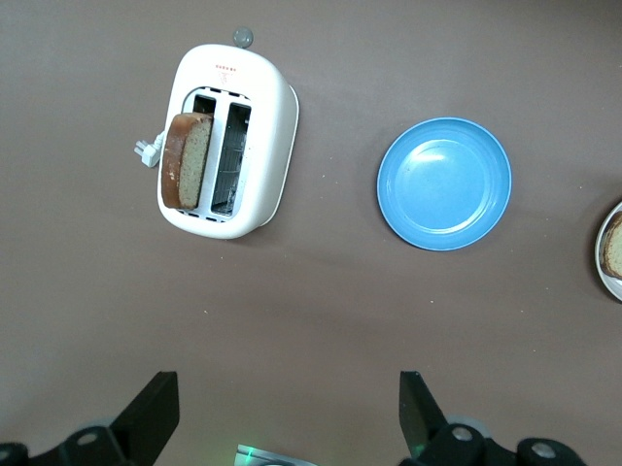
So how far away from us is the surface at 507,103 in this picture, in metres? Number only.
0.555
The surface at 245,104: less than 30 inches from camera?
Yes.
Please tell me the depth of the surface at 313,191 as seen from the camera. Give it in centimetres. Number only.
59.6
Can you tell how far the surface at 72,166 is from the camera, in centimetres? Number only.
61.2
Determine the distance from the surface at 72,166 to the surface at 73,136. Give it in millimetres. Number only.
48
